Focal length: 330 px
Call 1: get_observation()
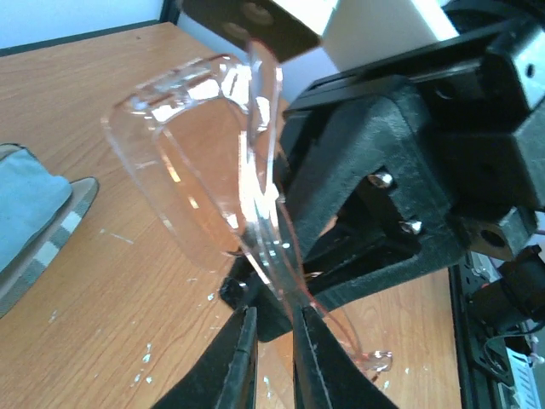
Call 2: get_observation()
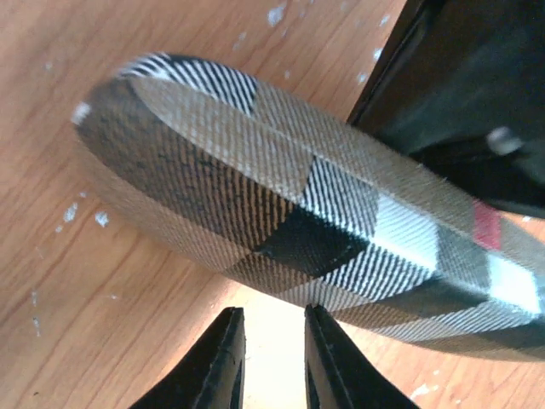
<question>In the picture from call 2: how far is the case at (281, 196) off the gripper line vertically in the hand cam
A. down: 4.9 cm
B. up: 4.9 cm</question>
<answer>B</answer>
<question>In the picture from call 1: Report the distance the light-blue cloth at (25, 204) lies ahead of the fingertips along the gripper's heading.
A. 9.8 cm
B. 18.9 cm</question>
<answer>B</answer>
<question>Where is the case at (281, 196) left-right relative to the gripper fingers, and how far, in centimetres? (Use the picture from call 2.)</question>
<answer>Right: 0.1 cm</answer>
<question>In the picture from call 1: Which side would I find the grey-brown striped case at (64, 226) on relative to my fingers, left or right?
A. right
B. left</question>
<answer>B</answer>
